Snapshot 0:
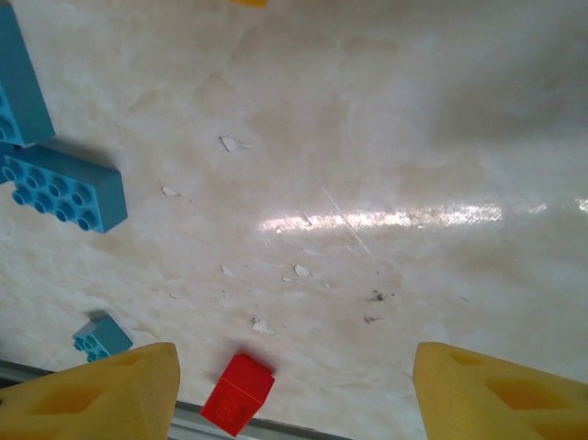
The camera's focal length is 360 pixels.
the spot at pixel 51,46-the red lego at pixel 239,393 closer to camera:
The spot at pixel 51,46
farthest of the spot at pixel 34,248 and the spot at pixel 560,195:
The spot at pixel 34,248
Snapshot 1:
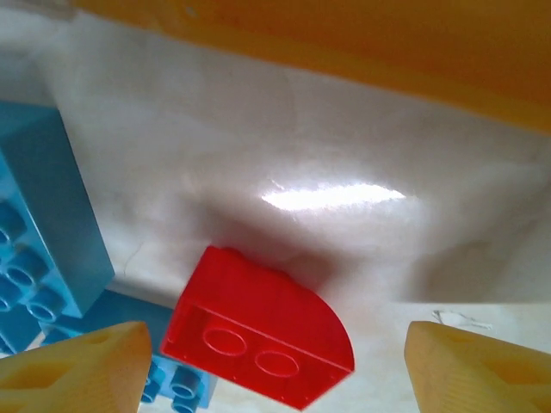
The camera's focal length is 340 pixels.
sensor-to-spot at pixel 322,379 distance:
9.5 cm
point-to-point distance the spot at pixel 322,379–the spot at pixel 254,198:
5.4 cm
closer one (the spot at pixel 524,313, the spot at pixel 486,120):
The spot at pixel 486,120
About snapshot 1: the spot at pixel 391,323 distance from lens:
10.7 cm
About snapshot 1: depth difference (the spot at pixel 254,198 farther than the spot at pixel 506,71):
2.9 cm
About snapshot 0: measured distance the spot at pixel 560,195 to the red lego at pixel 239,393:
20.0 cm
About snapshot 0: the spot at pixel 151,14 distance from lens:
14.6 cm
